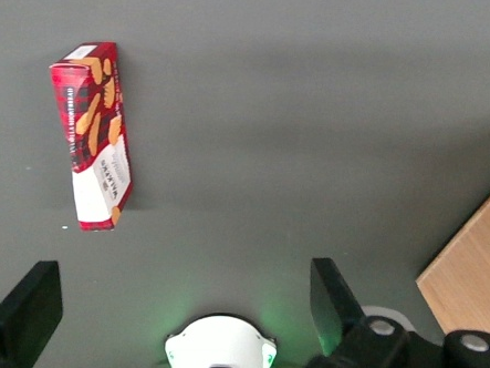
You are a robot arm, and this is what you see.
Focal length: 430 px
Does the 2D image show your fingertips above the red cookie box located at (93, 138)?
No.
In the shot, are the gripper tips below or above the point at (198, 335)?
In the shot, the gripper tips are above the point at (198, 335).
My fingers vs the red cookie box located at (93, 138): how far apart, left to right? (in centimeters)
Around 12.9 cm to the left.
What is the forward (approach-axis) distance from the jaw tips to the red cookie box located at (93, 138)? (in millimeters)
That'd be 345 mm.
